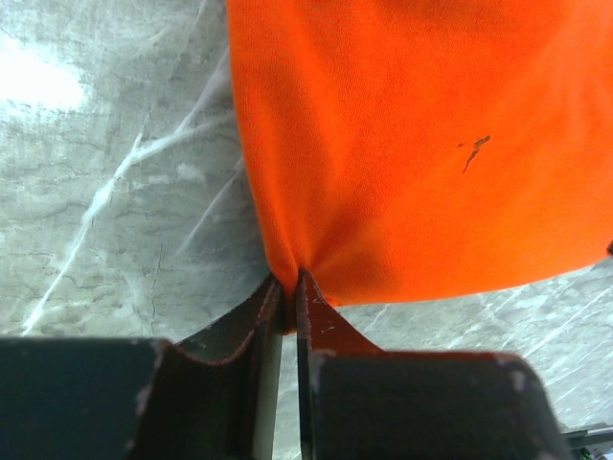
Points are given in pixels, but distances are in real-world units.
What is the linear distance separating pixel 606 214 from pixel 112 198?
22.3cm

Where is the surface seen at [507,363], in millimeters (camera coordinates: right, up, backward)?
(18, -12, -33)

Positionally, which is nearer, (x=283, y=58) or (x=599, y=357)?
(x=283, y=58)

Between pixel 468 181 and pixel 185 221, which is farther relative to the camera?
pixel 468 181

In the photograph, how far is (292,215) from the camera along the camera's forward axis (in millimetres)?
133

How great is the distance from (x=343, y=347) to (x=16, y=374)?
0.184 feet

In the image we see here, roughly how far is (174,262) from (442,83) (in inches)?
4.32

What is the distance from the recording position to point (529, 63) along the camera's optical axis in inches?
4.98

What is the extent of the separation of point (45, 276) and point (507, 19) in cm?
16.8

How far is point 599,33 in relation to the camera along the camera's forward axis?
12.9 centimetres

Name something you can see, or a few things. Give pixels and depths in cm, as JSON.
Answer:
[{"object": "orange tee", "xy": [412, 144], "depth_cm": 13.3}]

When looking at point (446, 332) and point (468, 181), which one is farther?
point (446, 332)

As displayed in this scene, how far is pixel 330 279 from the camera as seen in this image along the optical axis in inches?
6.14

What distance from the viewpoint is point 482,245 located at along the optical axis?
0.17m

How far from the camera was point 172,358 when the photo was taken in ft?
0.11

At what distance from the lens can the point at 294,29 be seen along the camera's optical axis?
101 mm

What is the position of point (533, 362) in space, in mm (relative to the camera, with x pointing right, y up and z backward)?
(173, -98, -280)

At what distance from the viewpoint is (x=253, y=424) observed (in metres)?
0.06
